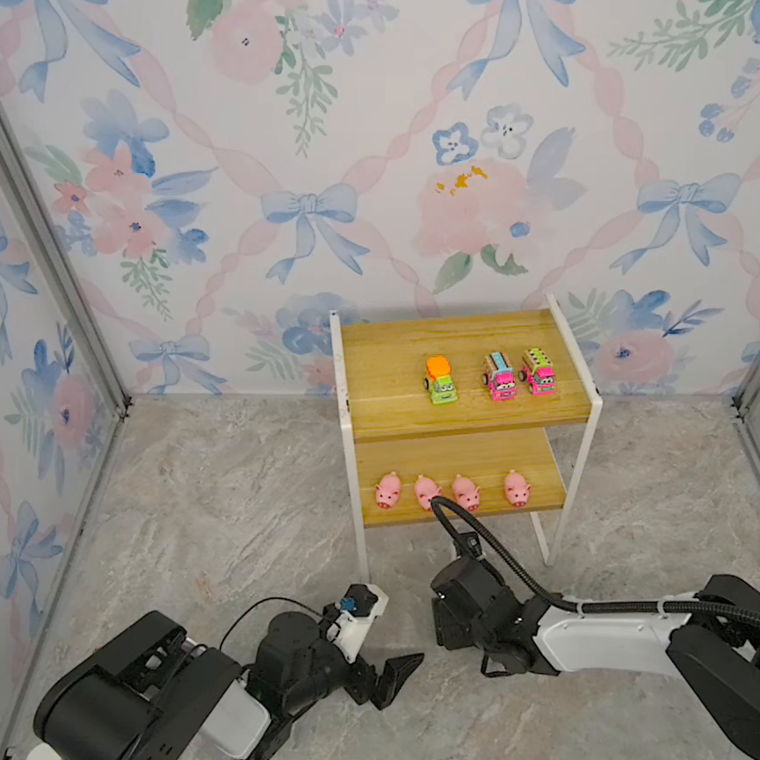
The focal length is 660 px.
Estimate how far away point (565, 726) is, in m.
0.86
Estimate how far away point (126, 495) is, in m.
1.09
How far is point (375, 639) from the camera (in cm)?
93.6
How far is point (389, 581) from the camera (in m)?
0.99
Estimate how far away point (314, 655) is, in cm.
73.5
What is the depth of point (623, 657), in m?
0.60
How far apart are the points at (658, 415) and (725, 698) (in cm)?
79.2
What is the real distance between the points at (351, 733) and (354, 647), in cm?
13.8
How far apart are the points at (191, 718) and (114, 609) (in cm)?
53.5
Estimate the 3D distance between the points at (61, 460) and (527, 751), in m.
0.85
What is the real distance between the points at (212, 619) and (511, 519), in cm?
48.6
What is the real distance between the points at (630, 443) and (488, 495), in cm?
41.1
